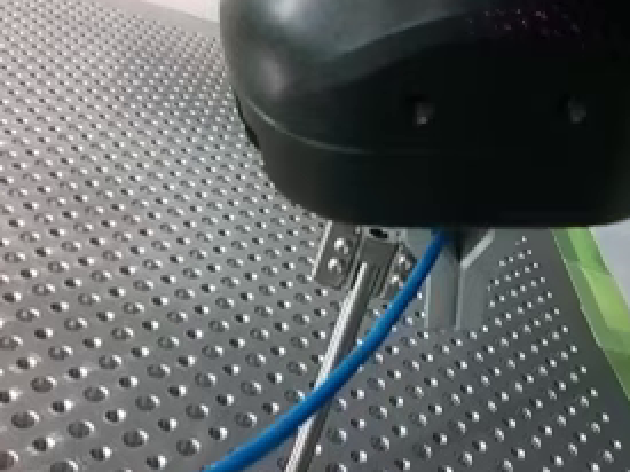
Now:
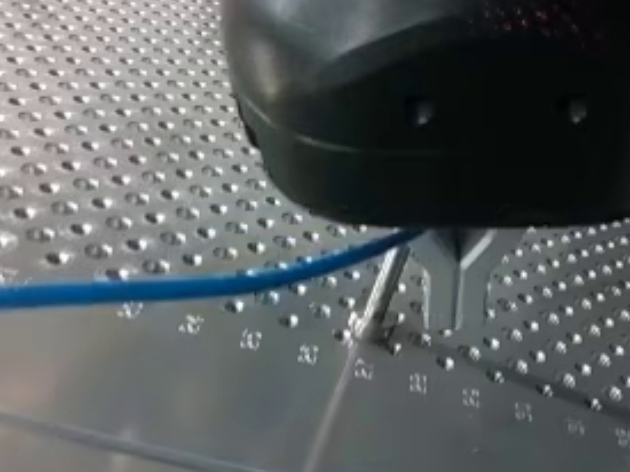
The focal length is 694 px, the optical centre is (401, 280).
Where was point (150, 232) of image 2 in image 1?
[57, 426]
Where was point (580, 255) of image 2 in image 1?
[493, 375]
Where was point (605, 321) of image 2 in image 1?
[517, 453]
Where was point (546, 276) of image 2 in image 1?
[460, 406]
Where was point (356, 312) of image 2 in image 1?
out of view
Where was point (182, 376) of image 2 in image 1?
out of view
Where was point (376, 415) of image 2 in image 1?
out of view
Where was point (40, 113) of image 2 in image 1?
out of view
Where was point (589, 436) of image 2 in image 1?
out of view
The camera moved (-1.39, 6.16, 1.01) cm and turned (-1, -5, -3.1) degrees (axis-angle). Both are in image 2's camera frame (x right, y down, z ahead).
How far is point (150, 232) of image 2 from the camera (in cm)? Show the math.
Same point in image 1: (57, 426)
Lens distortion: small
Without the rotation = (57, 426) rotated by (1, 5, 3.1) degrees = (124, 392)
Parallax in y = 392 - 232 = 160 px
Pixels from centre = 392 - 280 = 112 px
Depth = (focal length · move down - pixels from centre · move ahead) / parallax = (694 · 6.16 - 112 · 1.01) / 160 = (4275.04 - 113.12) / 160 = 4161.92 / 160 = 26.0 cm
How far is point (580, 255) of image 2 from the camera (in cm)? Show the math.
Same point in image 1: (493, 375)
Lens distortion: small
Without the rotation = (493, 375) rotated by (1, 5, 3.1) degrees = (550, 371)
Parallax in y = 371 - 255 = 116 px
Pixels from centre = 371 - 280 = 91 px
Depth = (focal length · move down - pixels from centre · move ahead) / parallax = (694 · 6.16 - 91 · 1.01) / 116 = (4275.04 - 91.91) / 116 = 4183.13 / 116 = 36.1 cm
